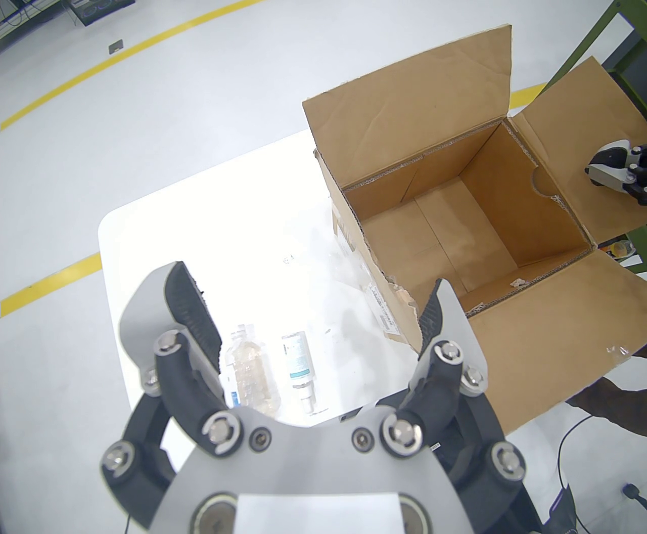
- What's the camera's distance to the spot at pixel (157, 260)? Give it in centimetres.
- Close to 53.0 centimeters.
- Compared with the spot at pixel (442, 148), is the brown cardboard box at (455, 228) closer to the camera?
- no
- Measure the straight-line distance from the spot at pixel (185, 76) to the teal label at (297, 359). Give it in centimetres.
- Best guess: 165.1 centimeters.
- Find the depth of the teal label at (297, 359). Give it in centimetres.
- Estimated at 43.3 centimeters.
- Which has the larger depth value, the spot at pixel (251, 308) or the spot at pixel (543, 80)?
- The spot at pixel (543, 80) is further away.
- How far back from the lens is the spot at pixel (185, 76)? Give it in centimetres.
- It's roughly 127.9 centimeters from the lens.
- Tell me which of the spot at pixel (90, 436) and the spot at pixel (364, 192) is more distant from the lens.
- Probably the spot at pixel (90, 436).
